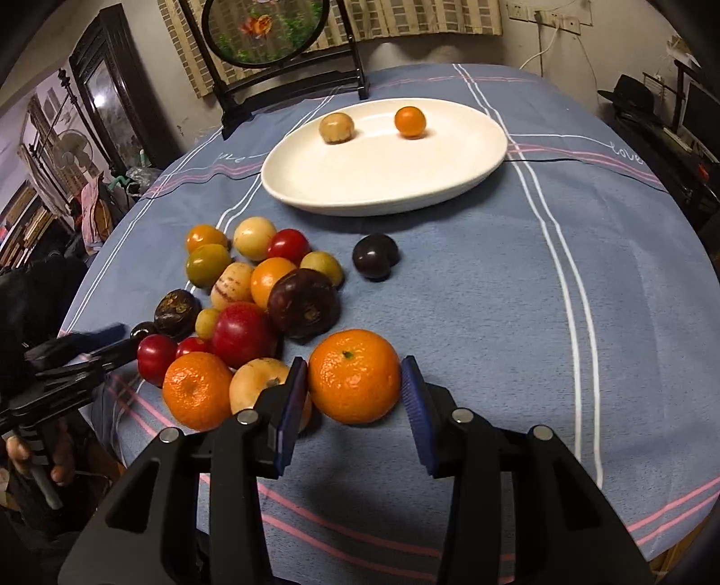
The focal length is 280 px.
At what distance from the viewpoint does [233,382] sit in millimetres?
126

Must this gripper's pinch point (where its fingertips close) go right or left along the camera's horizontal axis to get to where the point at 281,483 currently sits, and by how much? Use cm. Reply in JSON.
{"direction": "left", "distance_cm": 3.9}

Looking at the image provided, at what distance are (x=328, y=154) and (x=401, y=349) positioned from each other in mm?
257

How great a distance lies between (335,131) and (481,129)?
17.4 centimetres

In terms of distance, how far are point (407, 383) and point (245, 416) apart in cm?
6.1

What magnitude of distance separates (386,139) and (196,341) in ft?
0.96

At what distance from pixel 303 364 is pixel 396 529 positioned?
89 millimetres

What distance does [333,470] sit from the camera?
0.383ft

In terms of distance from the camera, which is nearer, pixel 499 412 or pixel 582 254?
pixel 499 412

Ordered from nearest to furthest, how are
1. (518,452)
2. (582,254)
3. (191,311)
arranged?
(518,452) < (582,254) < (191,311)

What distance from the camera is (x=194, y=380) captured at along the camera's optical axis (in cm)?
12.2

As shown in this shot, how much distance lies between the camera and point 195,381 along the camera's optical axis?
122 mm

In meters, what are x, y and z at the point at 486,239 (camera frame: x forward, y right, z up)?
(0.177, 0.091, 0.039)

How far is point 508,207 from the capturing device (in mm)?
191

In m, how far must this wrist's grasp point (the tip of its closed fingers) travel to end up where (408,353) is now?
0.03

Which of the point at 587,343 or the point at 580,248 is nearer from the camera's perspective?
the point at 587,343

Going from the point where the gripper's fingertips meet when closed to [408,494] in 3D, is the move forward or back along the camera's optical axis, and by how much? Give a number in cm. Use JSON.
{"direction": "back", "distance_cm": 2.7}

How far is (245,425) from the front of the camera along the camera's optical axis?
0.07 metres

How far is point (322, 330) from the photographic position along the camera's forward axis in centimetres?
16.5

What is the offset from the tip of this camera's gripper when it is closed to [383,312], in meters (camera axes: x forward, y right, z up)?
(0.038, 0.015, 0.026)

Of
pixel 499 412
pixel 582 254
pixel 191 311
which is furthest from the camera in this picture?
pixel 191 311

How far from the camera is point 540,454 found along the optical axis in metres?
0.05

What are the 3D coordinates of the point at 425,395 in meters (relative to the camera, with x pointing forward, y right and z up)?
(0.087, 0.023, -0.034)

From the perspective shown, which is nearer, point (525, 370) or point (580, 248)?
point (525, 370)

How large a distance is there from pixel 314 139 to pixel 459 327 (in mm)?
301

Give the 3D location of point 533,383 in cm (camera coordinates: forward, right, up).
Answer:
(11.8, 9.2, -4.6)

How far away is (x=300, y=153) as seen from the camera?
305mm
